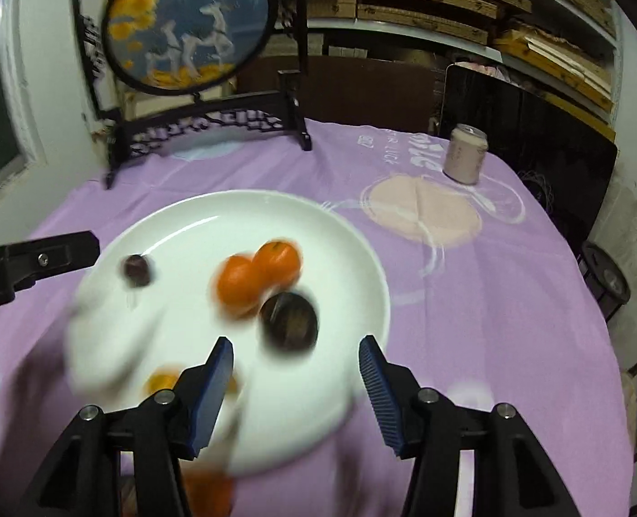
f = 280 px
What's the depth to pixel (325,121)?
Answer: 41 in
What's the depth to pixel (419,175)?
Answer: 16 in
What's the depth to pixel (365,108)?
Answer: 39 in
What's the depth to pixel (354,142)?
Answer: 19 in
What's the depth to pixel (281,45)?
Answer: 36 in
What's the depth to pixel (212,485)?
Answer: 4 in
